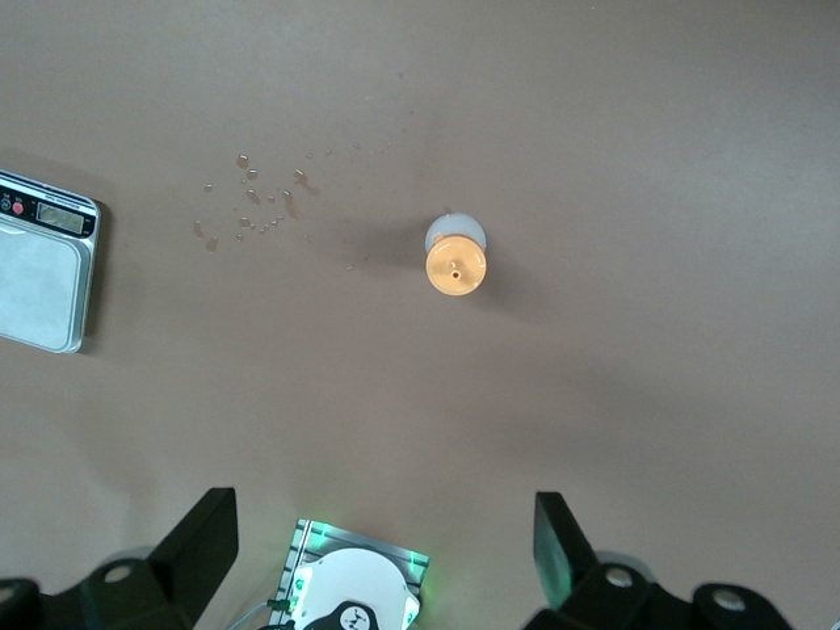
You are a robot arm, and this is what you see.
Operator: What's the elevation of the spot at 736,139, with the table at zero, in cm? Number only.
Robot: 0.0
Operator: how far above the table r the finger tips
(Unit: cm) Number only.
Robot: 46.1
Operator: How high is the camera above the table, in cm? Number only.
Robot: 60.2
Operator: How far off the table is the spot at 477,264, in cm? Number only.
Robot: 15.8
